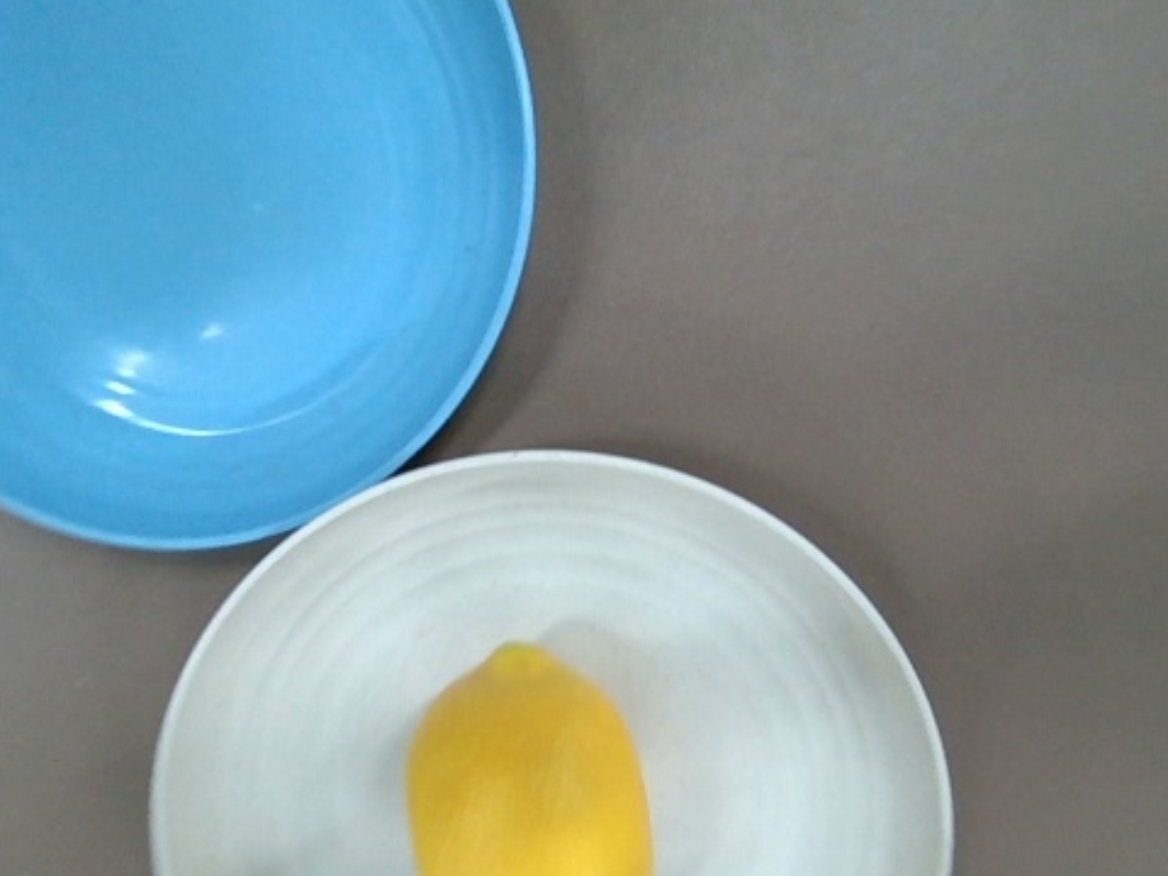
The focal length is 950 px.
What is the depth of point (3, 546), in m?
0.275
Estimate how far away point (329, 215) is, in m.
0.251
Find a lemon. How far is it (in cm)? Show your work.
Position in the image: (531, 830)
Edge pixels: (411, 831), (645, 798)
Span in the image = √((645 − 411)² + (831 − 798)²) = 236 px
Physical span ≈ 5.9 cm
Depth = focal length × physical span ÷ span in the image = 950 × 5.9 ÷ 236 = 23.8 cm
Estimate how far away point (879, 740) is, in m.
0.253
